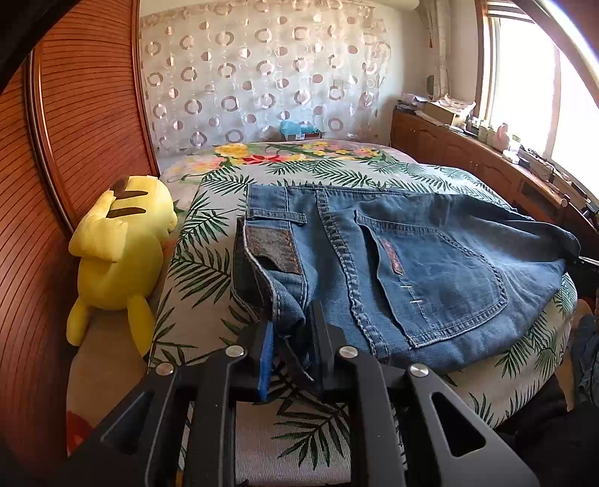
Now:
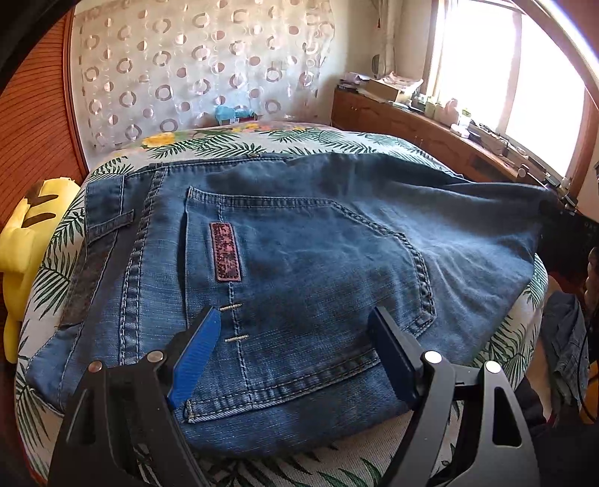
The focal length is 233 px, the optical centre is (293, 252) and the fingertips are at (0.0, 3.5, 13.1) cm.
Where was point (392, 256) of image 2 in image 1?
[481, 267]
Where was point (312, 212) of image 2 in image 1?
[427, 237]
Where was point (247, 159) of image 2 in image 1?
[380, 192]
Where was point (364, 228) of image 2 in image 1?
[459, 251]
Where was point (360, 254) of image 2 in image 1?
[464, 266]
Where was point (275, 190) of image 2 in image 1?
[405, 219]
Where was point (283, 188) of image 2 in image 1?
[409, 218]
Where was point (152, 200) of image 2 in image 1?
[331, 215]
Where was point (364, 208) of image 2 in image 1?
[455, 236]
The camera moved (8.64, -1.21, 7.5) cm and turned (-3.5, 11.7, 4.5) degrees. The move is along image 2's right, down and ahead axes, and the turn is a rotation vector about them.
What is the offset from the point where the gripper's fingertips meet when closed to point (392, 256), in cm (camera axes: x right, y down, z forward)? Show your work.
Match in image 1: (481, 267)
Lens distortion: too large to triangulate
Depth by eye ≈ 13.5 cm
Right of the camera ≈ 6.1 cm
Down from the camera ≈ 0.2 cm
Offset = (right, down, depth) − fingertips = (6.1, 0.2, 13.5) − (0.0, 3.5, 13.1) = (6.1, -3.3, 0.4) cm
If I closed now, would that point be between the fingertips? no
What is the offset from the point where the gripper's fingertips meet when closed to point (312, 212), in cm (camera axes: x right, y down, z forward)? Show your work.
Match in image 1: (427, 237)
Lens distortion: too large to triangulate
Depth by eye ≈ 17.4 cm
Right of the camera = (x − centre x) × depth / focal length = (312 − 293) × 17.4 / 233 = 1.4 cm
Down from the camera = (y − centre y) × depth / focal length = (212 − 252) × 17.4 / 233 = -3.0 cm
Offset = (right, down, depth) − fingertips = (1.4, -3.0, 17.4) − (0.0, 3.5, 13.1) = (1.4, -6.5, 4.3) cm
If I closed now, would that point be between the fingertips? no
